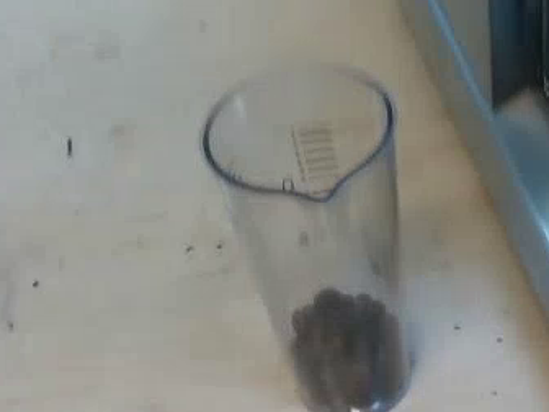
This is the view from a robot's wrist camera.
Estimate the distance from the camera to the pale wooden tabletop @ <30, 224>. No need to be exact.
17 inches.
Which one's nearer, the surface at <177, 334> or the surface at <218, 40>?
I'd say the surface at <177, 334>.
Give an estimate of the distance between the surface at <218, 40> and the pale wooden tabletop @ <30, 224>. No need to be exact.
Just about 5 inches.
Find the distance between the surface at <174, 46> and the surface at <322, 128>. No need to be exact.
Estimated: 9 inches.
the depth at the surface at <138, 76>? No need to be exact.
Roughly 19 inches.
